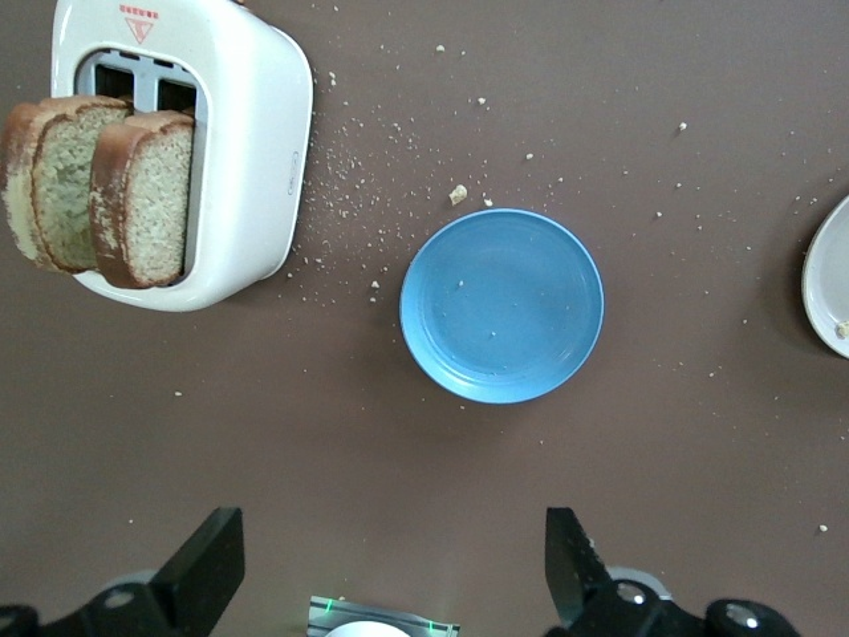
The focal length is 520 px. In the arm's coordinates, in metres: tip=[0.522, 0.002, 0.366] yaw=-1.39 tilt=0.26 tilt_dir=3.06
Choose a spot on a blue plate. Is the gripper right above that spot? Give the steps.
Blue plate: at (502, 297)
Spot straight below the gripper: (442, 266)
Gap right in the picture ~ 0.059 m
Gap up in the picture ~ -0.033 m
Picture right, in the arm's axes = (cos(yaw), sin(yaw)) = (cos(-1.39), sin(-1.39)) = (0.180, -0.984)
Picture up, in the arm's axes = (-sin(yaw), cos(yaw)) = (0.984, 0.180)
Move = gap right * picture right + gap up * picture up = 0.059 * (0.180, -0.984) + (-0.033) * (0.984, 0.180) = (-0.022, -0.064) m
Goal = tip + move = (0.522, 0.002) + (-0.022, -0.064) = (0.500, -0.062) m
Length of the move = sqrt((-0.022)**2 + (-0.064)**2) = 0.068 m
Lined up (within 0.02 m)? 0.068 >= 0.02, so no
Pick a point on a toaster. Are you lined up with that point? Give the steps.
Toaster: at (204, 56)
Spot straight below the gripper: (442, 266)
Gap right in the picture ~ -0.141 m
Gap up in the picture ~ 0.169 m
Picture right, in the arm's axes = (cos(yaw), sin(yaw)) = (cos(-1.39), sin(-1.39)) = (0.180, -0.984)
Picture up, in the arm's axes = (-sin(yaw), cos(yaw)) = (0.984, 0.180)
Move = gap right * picture right + gap up * picture up = -0.141 * (0.180, -0.984) + 0.169 * (0.984, 0.180) = (0.141, 0.169) m
Goal = tip + move = (0.522, 0.002) + (0.141, 0.169) = (0.663, 0.171) m
Length of the move = sqrt(0.141**2 + 0.169**2) = 0.220 m
Lined up (within 0.02 m)? 0.220 >= 0.02, so no
